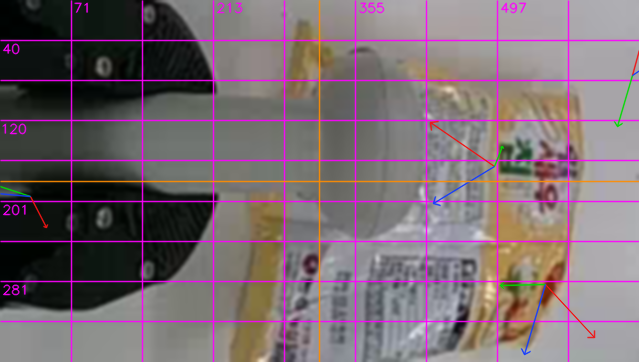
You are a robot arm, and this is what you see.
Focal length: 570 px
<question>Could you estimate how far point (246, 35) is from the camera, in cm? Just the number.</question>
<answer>30.2</answer>
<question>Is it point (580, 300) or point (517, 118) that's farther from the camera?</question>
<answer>point (580, 300)</answer>
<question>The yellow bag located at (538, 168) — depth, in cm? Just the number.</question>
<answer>32.7</answer>
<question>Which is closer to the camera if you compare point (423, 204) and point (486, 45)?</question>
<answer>point (423, 204)</answer>
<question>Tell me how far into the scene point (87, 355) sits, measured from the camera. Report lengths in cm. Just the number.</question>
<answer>28.5</answer>
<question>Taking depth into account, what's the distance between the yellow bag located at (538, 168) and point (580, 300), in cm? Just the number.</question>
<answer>19.4</answer>
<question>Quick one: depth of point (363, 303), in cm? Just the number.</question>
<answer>28.5</answer>
